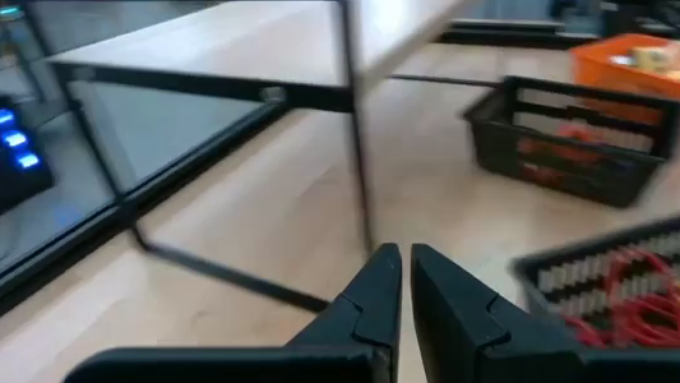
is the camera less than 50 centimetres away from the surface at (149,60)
yes
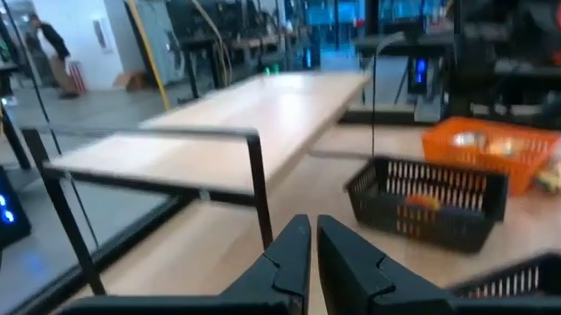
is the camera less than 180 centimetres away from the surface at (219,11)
no
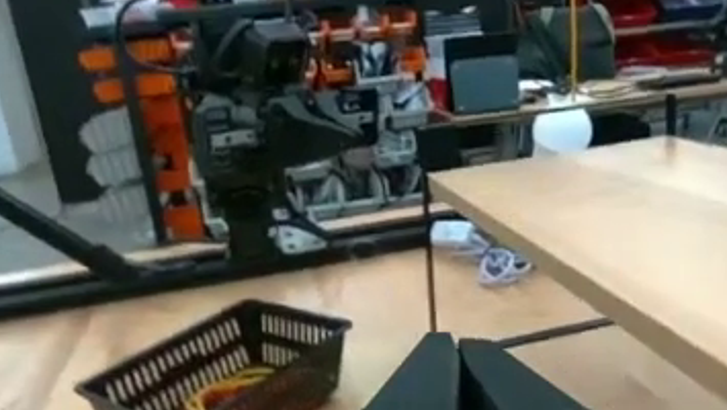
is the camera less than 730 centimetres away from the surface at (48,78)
yes
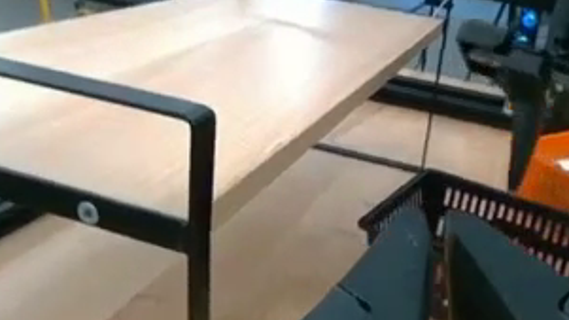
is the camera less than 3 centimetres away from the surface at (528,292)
no
